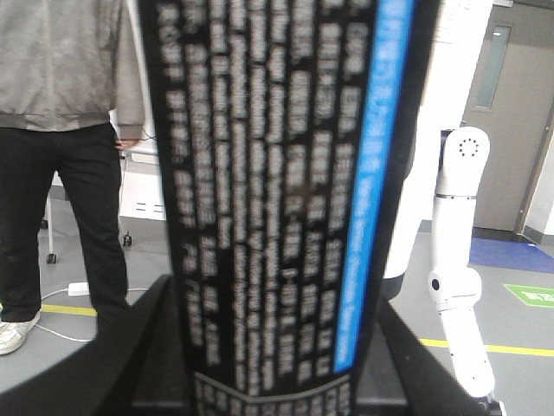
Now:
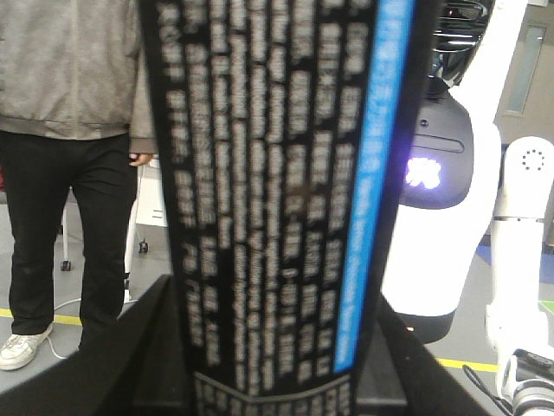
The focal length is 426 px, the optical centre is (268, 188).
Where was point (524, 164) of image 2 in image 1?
[460, 151]
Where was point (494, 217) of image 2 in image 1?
[436, 195]
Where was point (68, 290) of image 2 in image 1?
[55, 281]
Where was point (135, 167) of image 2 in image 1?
[119, 159]
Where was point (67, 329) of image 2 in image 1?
[55, 317]
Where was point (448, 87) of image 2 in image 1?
hidden
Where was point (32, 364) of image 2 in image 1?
[22, 349]
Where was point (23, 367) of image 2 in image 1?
[13, 351]
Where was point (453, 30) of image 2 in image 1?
hidden
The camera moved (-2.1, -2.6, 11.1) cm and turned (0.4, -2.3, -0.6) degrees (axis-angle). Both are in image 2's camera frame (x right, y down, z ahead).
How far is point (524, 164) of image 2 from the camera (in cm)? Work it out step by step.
In image 1: (460, 151)
Lens distortion: small
Without the rotation = (460, 151) rotated by (-0.4, 2.3, 0.6) degrees = (481, 155)
Parallax in x = 481 − 524 = -43 px
Pixels from centre = 481 − 268 = 213 px
Depth = (focal length × move right − pixels from centre × move ahead) / parallax = (426 × (-2.1) − 213 × 11.1) / (-43) = (-894.6 − 2364.3) / (-43) = -3258.9 / (-43) = 75.8 cm
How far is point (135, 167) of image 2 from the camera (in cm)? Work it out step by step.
In image 1: (119, 159)
Lens distortion: small
Without the rotation = (119, 159) rotated by (-0.4, 2.3, 0.6) degrees = (138, 161)
Parallax in y = 161 − 167 = -6 px, too small to triangulate
Estimated depth ≈ 141.0 cm
